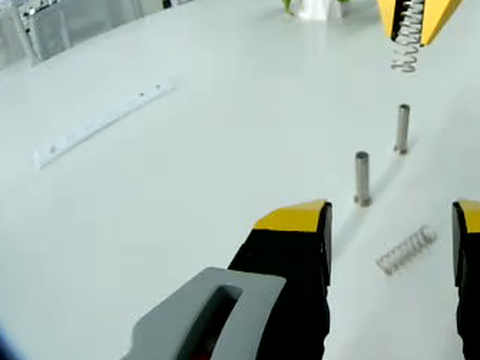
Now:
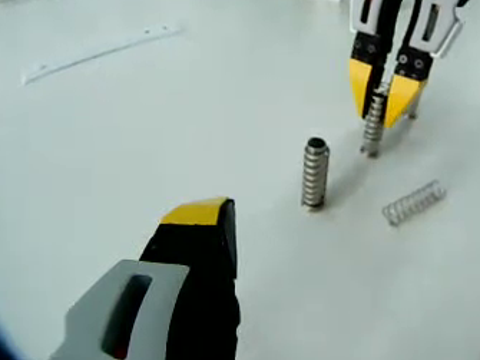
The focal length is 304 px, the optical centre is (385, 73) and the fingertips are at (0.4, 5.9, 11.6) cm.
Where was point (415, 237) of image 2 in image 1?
[411, 284]
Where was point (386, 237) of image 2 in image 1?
[383, 287]
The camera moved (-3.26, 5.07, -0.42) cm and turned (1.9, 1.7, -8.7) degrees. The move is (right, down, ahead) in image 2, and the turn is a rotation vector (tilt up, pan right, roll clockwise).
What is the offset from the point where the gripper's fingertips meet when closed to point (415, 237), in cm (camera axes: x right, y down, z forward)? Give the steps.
In image 1: (411, 284)
Lens distortion: too large to triangulate
Depth ≈ 18.8 cm
Right of the camera ≈ 2.1 cm
Down from the camera ≈ 11.3 cm
From the fingertips = (right, down, depth) − fingertips = (2.1, 11.3, 18.8) − (0.4, 5.9, 11.6) = (1.7, 5.4, 7.2) cm
Between the fingers? no
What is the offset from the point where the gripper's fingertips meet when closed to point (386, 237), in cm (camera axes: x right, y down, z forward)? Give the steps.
In image 1: (383, 287)
Lens distortion: too large to triangulate
Depth ≈ 18.4 cm
Right of the camera ≈ 0.0 cm
Down from the camera ≈ 11.0 cm
From the fingertips = (right, down, depth) − fingertips = (0.0, 11.0, 18.4) − (0.4, 5.9, 11.6) = (-0.4, 5.1, 6.8) cm
Between the fingers? no
